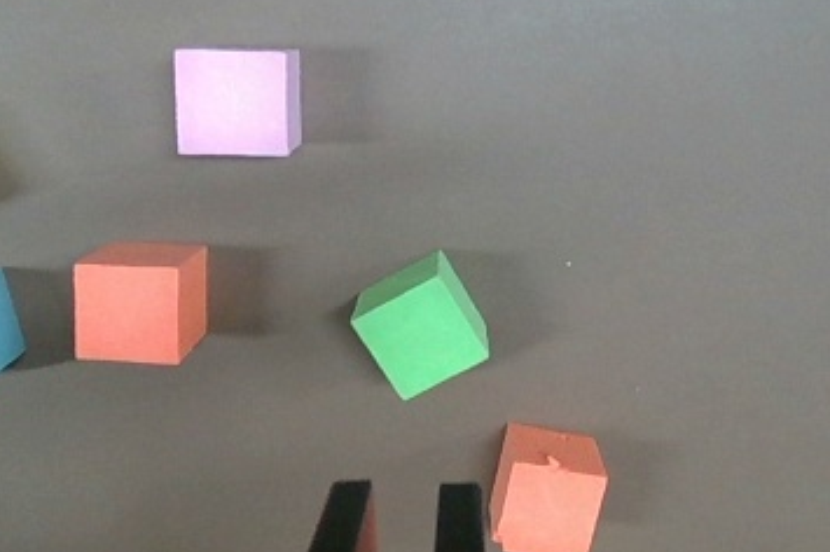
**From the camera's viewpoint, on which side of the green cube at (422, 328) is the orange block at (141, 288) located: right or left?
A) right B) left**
B

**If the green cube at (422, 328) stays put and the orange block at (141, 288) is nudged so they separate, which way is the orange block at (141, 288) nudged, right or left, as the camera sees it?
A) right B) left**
B

